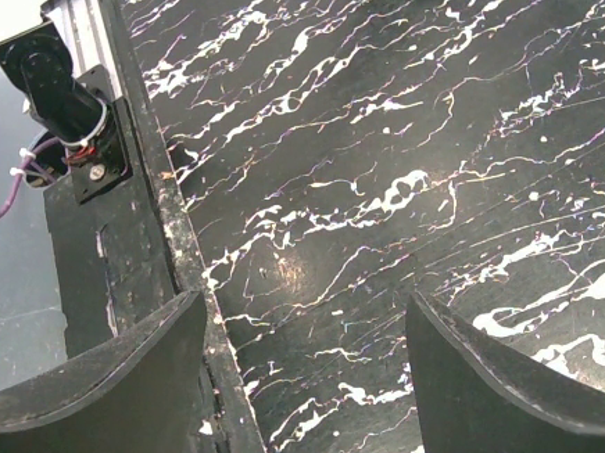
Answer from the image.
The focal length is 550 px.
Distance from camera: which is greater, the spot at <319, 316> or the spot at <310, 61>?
The spot at <310, 61>

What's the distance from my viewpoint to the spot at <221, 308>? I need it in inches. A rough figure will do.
18 inches

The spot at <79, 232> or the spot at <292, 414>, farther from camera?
The spot at <79, 232>

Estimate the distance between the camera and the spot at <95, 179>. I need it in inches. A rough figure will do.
23 inches

